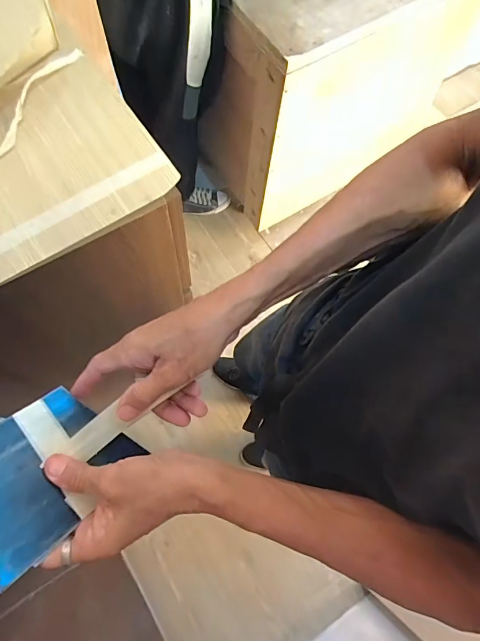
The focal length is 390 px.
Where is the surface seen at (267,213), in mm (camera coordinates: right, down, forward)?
(98, -395, 1487)

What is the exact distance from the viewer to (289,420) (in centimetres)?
40.7

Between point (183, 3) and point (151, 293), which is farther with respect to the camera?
point (183, 3)

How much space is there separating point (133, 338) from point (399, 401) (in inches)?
7.93

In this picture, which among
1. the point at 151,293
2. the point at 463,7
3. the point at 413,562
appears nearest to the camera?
the point at 413,562

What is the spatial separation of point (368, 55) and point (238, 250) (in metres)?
0.74

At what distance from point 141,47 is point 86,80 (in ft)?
1.58

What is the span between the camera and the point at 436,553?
304 millimetres

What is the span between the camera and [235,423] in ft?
4.53

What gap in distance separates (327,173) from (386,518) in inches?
55.14

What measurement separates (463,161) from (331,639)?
1284 mm

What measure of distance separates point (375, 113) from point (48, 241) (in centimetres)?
128.3

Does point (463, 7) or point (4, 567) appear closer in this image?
point (4, 567)

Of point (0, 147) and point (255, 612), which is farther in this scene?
point (255, 612)

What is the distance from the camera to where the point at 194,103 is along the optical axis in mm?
1131

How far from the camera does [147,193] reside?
0.51m

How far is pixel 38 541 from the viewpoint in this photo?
27.5 centimetres

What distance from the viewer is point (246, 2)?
94.2cm

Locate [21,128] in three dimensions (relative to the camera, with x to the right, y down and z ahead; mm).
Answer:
(-303, -264, 532)

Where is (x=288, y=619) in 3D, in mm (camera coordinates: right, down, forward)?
(152, 957, 1235)

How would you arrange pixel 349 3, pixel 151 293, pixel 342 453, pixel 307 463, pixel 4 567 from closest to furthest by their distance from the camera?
pixel 4 567 < pixel 342 453 < pixel 307 463 < pixel 151 293 < pixel 349 3

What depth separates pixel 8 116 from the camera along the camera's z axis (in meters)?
0.54

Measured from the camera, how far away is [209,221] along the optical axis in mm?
1602
